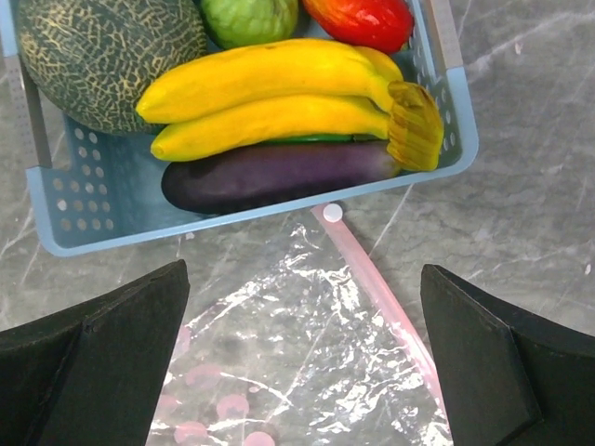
Would the basket at (102, 209) be cut away before the middle if you cropped the photo bit by bit from its left side? yes
Of the two sideways gaps around the basket at (102, 209), is the gap to the left border the smaller one? yes
